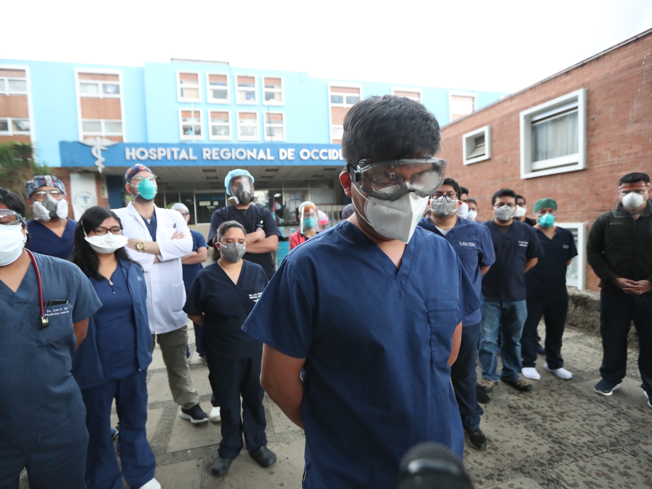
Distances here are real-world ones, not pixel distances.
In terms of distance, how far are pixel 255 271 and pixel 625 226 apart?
3.74 metres

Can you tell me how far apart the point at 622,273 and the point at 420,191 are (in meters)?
3.73

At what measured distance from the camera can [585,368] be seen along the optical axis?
4363 mm

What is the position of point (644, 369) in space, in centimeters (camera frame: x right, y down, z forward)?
(315, 124, 351)

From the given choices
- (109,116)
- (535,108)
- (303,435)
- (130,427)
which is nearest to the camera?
(130,427)

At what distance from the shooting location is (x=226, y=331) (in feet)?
8.84

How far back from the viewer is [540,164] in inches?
324

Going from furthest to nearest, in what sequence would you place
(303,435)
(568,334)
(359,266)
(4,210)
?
(568,334)
(303,435)
(4,210)
(359,266)

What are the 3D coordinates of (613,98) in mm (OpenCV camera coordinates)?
(5198, -2637, 6410)

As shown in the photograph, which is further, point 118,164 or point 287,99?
point 287,99

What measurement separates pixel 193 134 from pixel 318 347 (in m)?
21.8

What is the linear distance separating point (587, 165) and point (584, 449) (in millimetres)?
6061

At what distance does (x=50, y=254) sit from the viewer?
2.95 m

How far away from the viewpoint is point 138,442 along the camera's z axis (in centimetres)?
245

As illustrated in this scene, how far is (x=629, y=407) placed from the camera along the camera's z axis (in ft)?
11.3

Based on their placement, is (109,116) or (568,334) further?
(109,116)

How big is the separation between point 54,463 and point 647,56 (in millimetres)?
8734

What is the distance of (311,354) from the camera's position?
1.22 metres

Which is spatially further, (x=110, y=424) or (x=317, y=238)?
(x=110, y=424)

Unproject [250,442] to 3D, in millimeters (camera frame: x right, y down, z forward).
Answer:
(-585, 1538, 2747)

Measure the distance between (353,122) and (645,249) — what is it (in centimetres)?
389

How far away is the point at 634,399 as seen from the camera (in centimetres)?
357

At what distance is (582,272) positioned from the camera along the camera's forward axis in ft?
22.6
